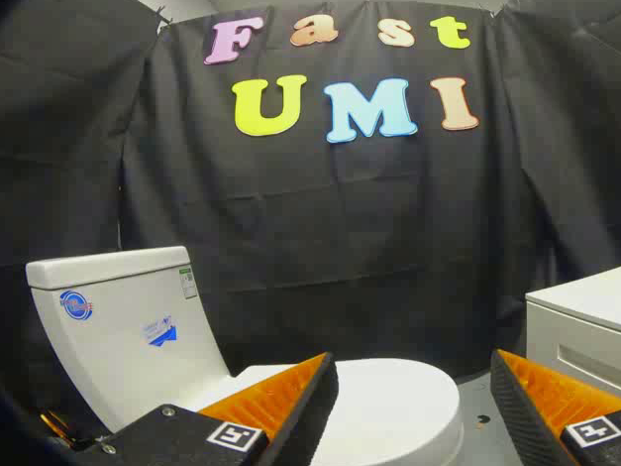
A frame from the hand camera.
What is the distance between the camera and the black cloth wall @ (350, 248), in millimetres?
1192 mm

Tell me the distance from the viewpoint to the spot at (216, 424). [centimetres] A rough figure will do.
8 cm

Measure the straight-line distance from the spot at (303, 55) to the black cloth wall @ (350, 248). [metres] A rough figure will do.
1.05 m

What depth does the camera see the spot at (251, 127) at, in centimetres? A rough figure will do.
129 cm

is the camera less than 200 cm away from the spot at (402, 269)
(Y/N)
Y

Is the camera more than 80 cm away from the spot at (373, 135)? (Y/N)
Y

